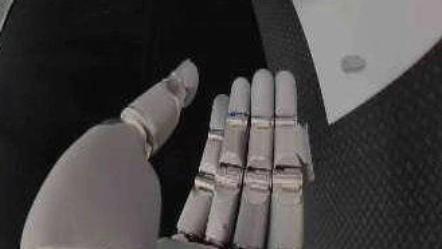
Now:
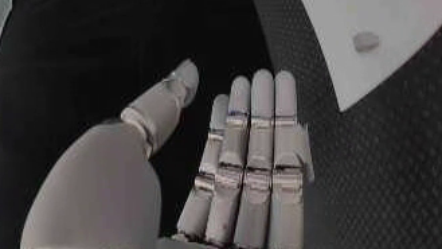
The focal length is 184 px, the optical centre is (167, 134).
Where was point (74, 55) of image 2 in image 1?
[76, 51]
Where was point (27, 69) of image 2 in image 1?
[29, 61]
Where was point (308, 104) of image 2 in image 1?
[300, 112]
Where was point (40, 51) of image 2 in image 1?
[42, 45]
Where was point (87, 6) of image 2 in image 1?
[91, 2]
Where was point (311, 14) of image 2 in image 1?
[306, 28]
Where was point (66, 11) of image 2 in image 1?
[69, 6]
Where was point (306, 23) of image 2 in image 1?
[302, 36]
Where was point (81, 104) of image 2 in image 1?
[82, 99]
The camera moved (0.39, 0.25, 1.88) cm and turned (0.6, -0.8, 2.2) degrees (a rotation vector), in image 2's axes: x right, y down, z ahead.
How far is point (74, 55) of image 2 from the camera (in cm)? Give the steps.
Same point in image 1: (76, 51)
Lens distortion: too large to triangulate
Depth: about 84.6 cm
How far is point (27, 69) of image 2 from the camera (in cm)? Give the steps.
Same point in image 1: (29, 61)
Lens distortion: too large to triangulate
Depth: about 91.5 cm
